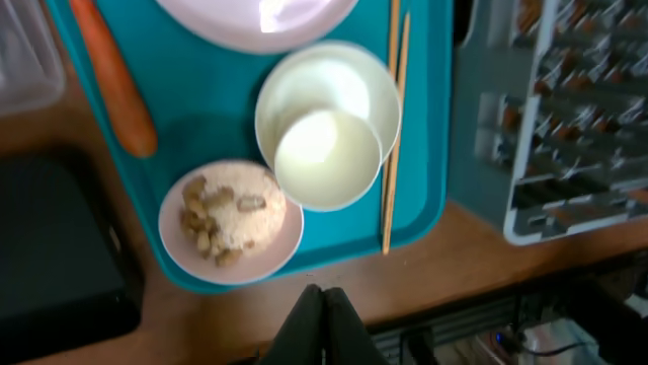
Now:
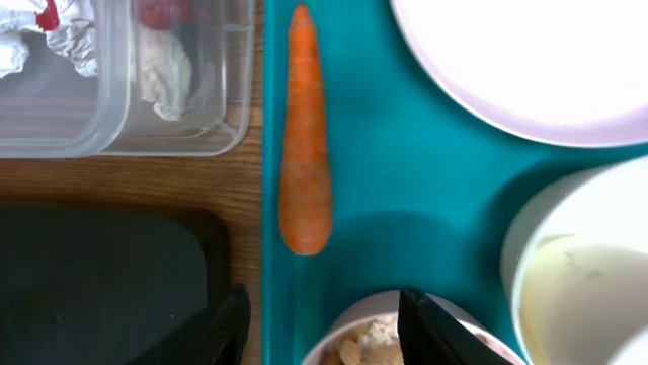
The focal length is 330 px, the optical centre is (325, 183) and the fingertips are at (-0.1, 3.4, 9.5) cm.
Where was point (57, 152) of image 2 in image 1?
out of view
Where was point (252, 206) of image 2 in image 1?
[94, 134]
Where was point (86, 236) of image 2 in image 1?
out of view
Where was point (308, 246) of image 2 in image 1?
[145, 151]
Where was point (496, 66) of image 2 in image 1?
out of view
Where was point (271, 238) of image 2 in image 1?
[117, 152]
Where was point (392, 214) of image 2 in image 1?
[194, 115]
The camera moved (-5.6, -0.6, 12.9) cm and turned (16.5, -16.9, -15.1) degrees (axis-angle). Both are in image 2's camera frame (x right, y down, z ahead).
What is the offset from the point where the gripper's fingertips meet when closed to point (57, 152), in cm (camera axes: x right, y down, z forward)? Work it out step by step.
Match in image 1: out of view, so can't triangulate
Depth ≈ 9.4 cm
Right of the camera = (x − centre x) × depth ÷ focal length = (57 − 325) × 9.4 ÷ 330 = -7.6 cm
Down from the camera = (y − centre y) × depth ÷ focal length = (152 − 183) × 9.4 ÷ 330 = -0.9 cm
From the fingertips = (right, down, depth) − fingertips = (-7.6, -0.9, 9.4) − (-0.1, 3.4, 9.5) = (-7.5, -4.3, -0.1) cm
Between the fingers? no
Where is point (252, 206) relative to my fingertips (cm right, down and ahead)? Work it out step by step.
Match in image 1: (94, 134)
Lens distortion: small, but the shift is too small to rely on once the turn is undone
Depth ≈ 19.9 cm
Right of the camera = (x − centre x) × depth ÷ focal length = (252 − 325) × 19.9 ÷ 330 = -4.4 cm
Down from the camera = (y − centre y) × depth ÷ focal length = (206 − 183) × 19.9 ÷ 330 = 1.4 cm
From the fingertips = (right, down, depth) − fingertips = (-4.4, 1.4, 19.9) − (-0.1, 3.4, 9.5) = (-4.3, -2.0, 10.4) cm
Between the fingers? no
